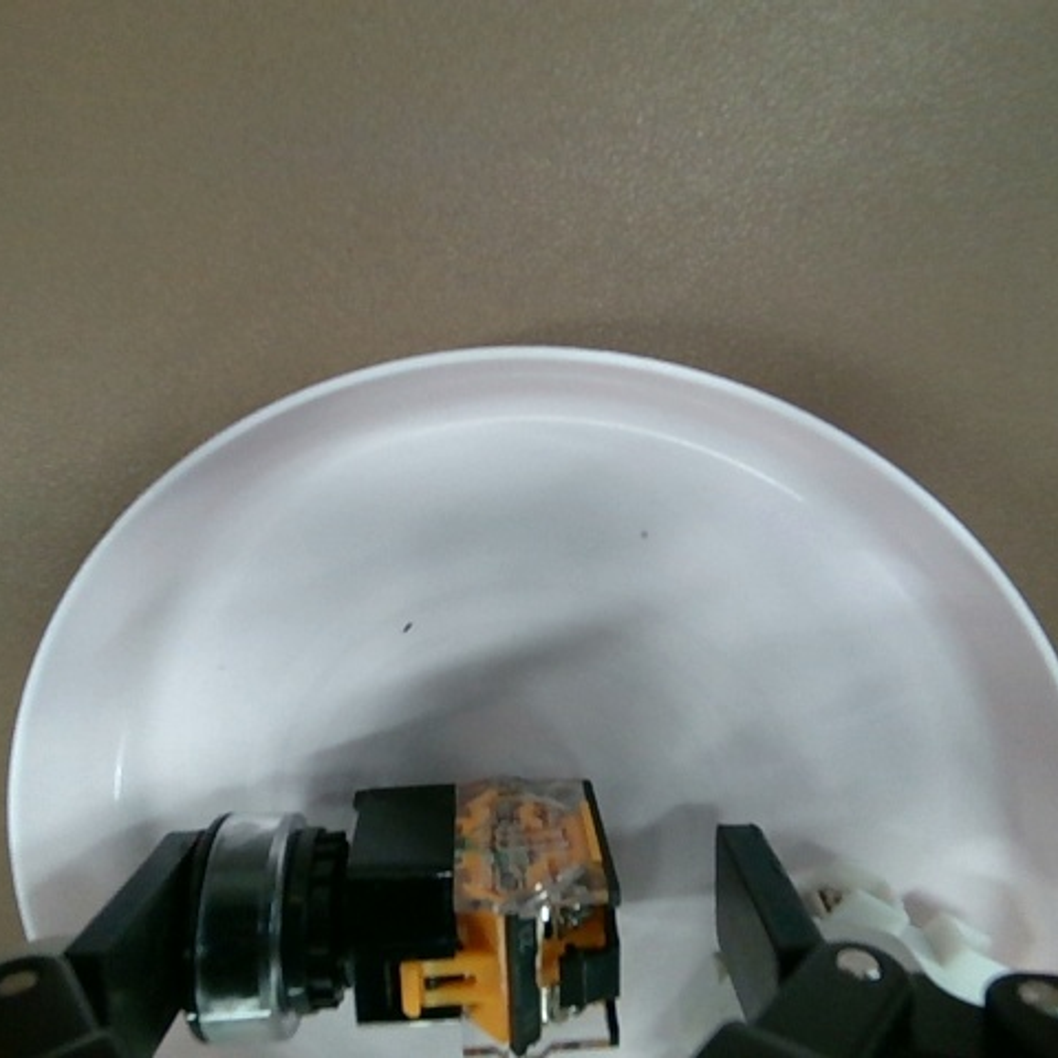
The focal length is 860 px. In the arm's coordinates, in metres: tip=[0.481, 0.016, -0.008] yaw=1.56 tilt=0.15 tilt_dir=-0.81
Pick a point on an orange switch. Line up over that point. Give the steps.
Orange switch: pixel (472, 904)
Spot straight below the gripper: (464, 843)
Error right in the picture ≈ 0.008 m
Error up in the picture ≈ 0.013 m, after correcting for the viewing angle (in raw pixels, the point is below the landing spot)
Picture right, in the arm's axes = (cos(yaw), sin(yaw)) = (cos(1.56), sin(1.56)) = (0.011, 1.000)
Picture up, in the arm's axes = (-sin(yaw), cos(yaw)) = (-1.000, 0.011)
Move = error right * picture right + error up * picture up = 0.008 * (0.011, 1.000) + 0.013 * (-1.000, 0.011) = (-0.013, 0.008) m
Goal = tip + move = (0.481, 0.016) + (-0.013, 0.008) = (0.468, 0.024) m
Length of the move = sqrt((-0.013)^2 + 0.008^2) = 0.015 m
Lined up to begin with (within 0.02 m)? 0.015 < 0.02, so yes
